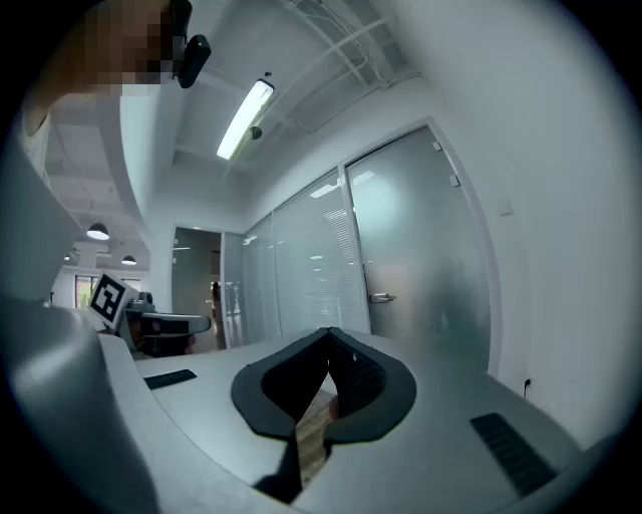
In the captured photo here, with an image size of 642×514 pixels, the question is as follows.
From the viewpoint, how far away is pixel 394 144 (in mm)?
989

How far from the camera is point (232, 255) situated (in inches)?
96.45

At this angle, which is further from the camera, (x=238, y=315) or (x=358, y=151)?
(x=238, y=315)

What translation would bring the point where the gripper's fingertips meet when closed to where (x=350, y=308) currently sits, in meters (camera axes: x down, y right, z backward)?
(0.385, 0.219, -1.058)

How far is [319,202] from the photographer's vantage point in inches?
56.53

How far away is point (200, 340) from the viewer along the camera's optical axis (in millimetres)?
2025

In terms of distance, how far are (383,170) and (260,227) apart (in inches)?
73.06

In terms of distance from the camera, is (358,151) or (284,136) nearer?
(358,151)

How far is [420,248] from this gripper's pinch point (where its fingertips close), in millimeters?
1007

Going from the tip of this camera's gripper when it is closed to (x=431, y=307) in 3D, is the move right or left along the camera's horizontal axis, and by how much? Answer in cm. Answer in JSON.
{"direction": "right", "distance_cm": 68.9}

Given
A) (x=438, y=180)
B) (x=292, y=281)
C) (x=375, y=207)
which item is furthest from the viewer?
(x=292, y=281)

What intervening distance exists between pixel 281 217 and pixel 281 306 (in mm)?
1117

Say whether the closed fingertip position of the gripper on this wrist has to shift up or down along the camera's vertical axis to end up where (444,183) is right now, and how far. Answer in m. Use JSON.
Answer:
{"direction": "up", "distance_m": 0.514}

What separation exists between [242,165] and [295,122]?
4.761 feet

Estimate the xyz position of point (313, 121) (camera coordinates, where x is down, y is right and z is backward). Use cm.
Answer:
(-162.6, -13.2, -150.5)

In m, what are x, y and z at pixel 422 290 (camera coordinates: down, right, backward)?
(0.234, 0.634, -0.859)

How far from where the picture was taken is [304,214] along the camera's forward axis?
61.70 inches

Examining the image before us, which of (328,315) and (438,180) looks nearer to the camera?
(438,180)

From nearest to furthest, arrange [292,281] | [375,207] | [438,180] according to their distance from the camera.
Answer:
1. [438,180]
2. [375,207]
3. [292,281]

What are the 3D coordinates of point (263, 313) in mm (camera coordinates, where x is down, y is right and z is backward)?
(872, -891, -2040)

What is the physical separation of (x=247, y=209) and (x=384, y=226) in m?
2.542

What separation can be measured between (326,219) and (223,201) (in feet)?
7.334

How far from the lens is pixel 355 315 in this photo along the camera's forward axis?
1.130 meters

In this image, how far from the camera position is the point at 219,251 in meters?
2.590

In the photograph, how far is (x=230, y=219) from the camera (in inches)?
97.24

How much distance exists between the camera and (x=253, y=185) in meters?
2.545

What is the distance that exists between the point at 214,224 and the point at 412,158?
9.535 ft
